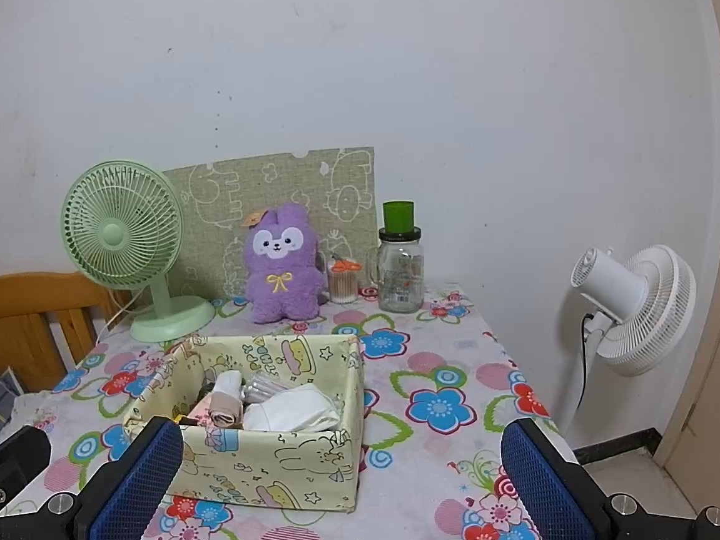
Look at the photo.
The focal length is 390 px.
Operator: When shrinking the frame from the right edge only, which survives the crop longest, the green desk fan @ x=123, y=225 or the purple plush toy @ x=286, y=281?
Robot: the green desk fan
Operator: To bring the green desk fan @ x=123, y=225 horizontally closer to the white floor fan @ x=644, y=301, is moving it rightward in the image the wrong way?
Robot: no
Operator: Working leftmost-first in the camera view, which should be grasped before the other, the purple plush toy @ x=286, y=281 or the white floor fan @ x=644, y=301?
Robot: the purple plush toy
